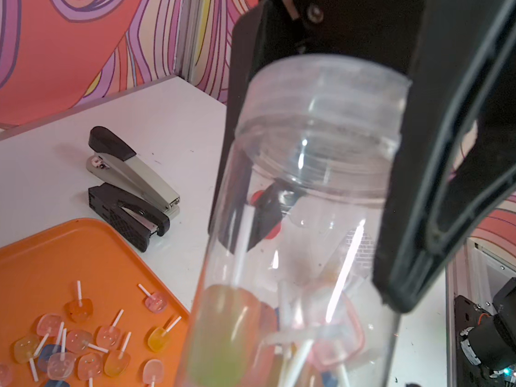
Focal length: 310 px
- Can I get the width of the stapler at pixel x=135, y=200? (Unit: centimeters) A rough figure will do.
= 9
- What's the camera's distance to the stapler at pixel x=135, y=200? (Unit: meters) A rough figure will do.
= 0.41
